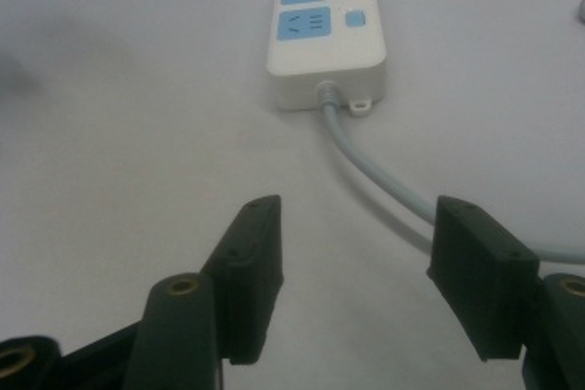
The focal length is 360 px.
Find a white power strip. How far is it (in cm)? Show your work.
Location: (326, 43)
Edges: (268, 57), (385, 57)
Apparent size = 385 - 268 = 117 px
Real size ≈ 6.9 cm
Distance from the camera = focal length * real size / apparent size = 360 * 6.9 / 117 = 21.2 cm
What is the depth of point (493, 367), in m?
0.140
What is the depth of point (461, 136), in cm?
20.4
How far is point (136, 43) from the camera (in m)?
0.289
